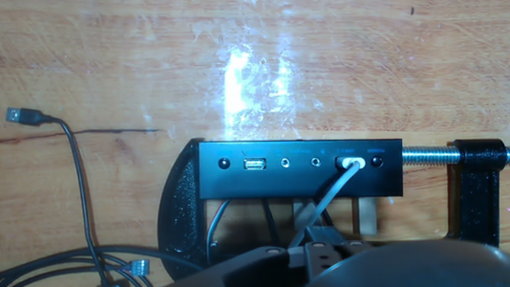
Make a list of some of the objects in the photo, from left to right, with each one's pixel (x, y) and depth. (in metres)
1. black plastic bracket: [181, 228]; 0.375 m
2. black USB hub panel: [266, 168]; 0.311 m
3. white plug cable: [355, 166]; 0.264 m
4. black plastic bracket: [473, 183]; 0.378 m

